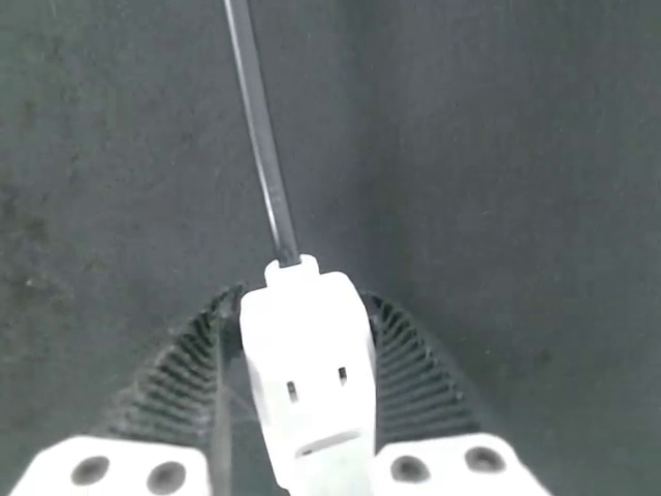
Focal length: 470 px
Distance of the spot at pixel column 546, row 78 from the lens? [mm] 169 mm.
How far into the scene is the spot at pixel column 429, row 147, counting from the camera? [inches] 6.5 in.
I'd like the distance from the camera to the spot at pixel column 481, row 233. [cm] 17.3 cm.
